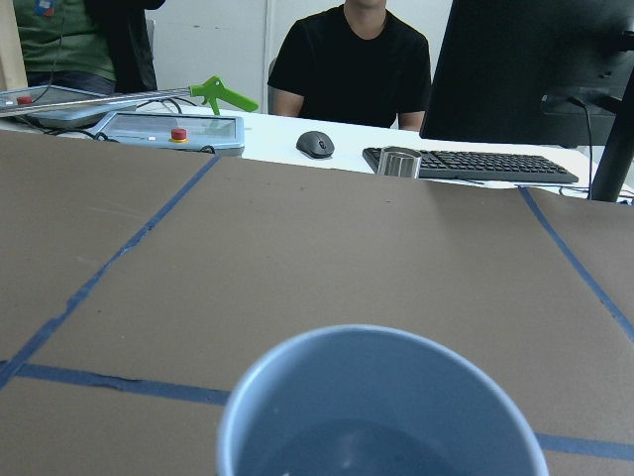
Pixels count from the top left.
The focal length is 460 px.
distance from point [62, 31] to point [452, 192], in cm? 135.9
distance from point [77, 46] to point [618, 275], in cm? 156.2
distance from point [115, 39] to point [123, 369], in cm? 153.6
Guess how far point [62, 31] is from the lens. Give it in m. 1.377
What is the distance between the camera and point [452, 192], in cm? 57.0
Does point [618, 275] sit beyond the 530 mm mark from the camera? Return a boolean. False
